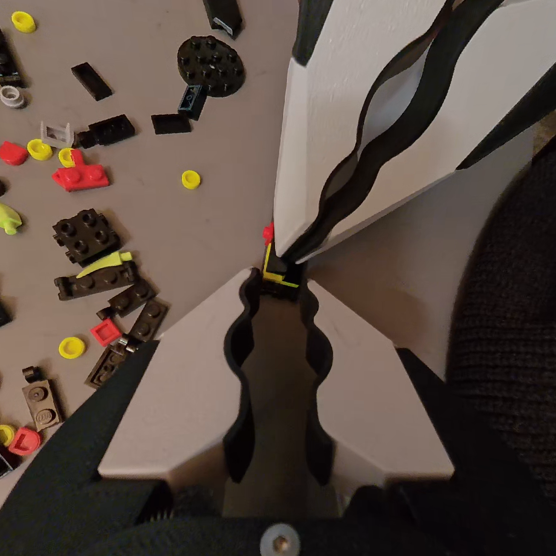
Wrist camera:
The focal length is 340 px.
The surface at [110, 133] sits 155 mm from the camera.
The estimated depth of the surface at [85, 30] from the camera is 171 mm.
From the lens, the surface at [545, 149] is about 253 mm away.
